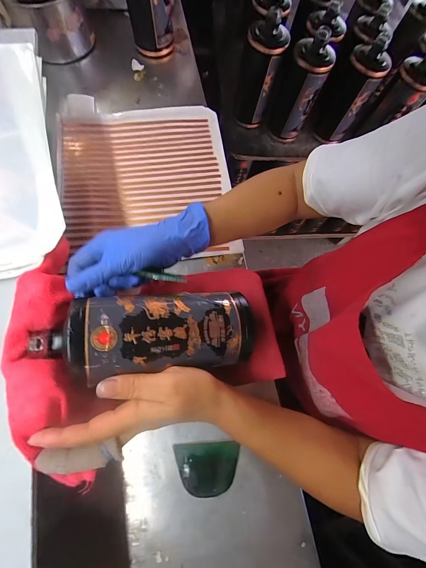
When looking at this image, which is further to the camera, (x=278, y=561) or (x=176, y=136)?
(x=176, y=136)

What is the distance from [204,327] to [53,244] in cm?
17.3

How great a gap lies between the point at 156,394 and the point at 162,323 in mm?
58

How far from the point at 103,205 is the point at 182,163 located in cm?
15.2

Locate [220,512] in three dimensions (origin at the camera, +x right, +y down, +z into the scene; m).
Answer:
(0.009, 0.274, 0.305)

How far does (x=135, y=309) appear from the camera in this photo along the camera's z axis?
0.742ft

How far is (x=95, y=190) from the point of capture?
41.9 cm

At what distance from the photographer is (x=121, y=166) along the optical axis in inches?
17.11

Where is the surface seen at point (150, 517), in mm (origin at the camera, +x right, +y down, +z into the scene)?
(-74, 274, 300)

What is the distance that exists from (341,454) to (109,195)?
468mm

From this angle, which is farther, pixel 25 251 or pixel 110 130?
pixel 110 130

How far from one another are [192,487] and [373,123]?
75.1 cm

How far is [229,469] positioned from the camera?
313mm

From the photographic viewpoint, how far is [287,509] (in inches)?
12.13

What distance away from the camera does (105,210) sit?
0.411 m

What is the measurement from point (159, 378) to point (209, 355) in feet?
0.166

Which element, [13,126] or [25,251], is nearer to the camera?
[25,251]

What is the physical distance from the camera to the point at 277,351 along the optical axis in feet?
1.029

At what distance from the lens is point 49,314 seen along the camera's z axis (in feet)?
0.748

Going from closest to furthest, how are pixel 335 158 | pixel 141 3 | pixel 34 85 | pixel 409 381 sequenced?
pixel 409 381
pixel 335 158
pixel 34 85
pixel 141 3

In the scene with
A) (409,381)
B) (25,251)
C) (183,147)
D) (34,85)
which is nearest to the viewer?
(409,381)

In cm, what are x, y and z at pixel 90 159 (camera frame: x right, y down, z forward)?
(-20.9, -21.4, 43.6)

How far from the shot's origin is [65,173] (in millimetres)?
423
